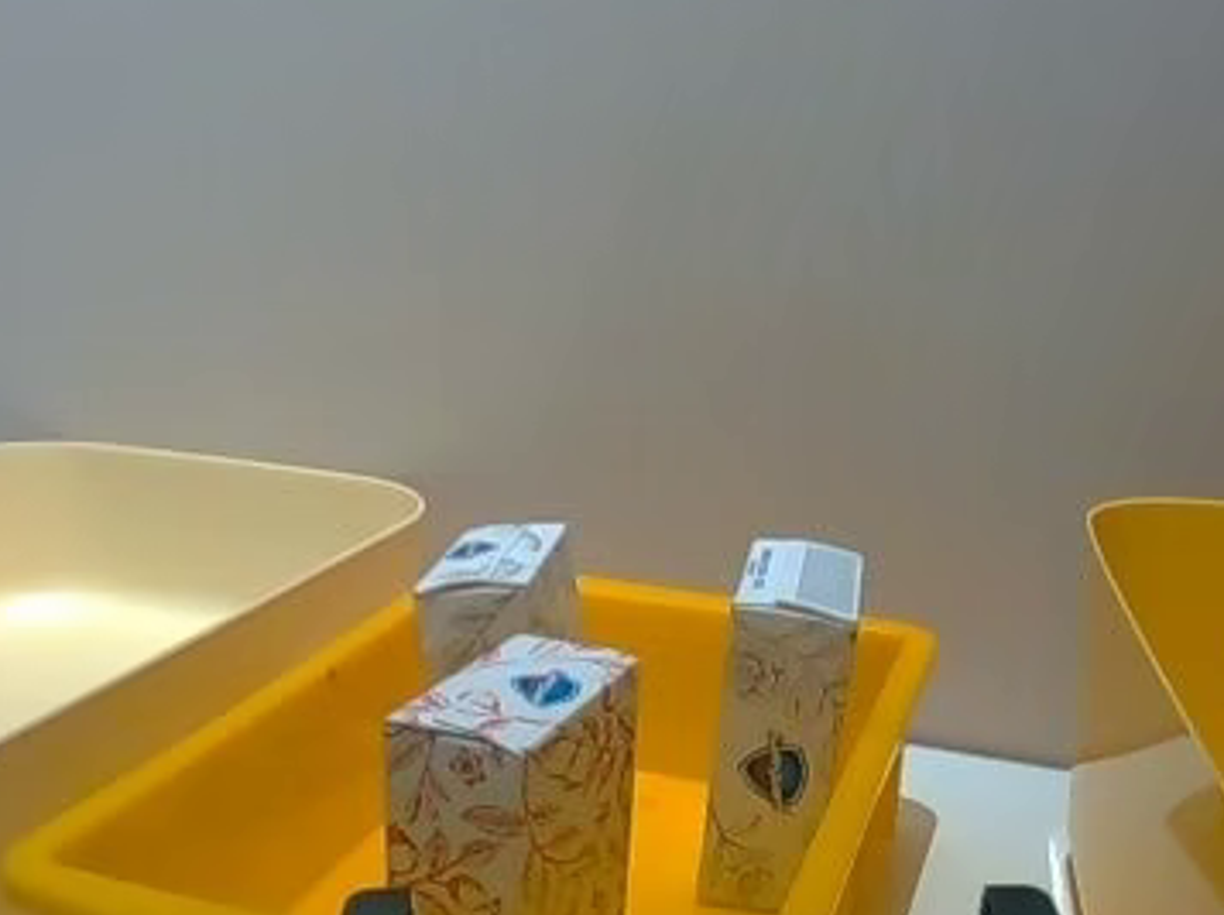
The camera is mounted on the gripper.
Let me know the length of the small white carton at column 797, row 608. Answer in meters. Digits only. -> 0.112
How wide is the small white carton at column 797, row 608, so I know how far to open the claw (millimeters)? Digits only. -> 33
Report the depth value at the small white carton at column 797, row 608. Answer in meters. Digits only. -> 0.372
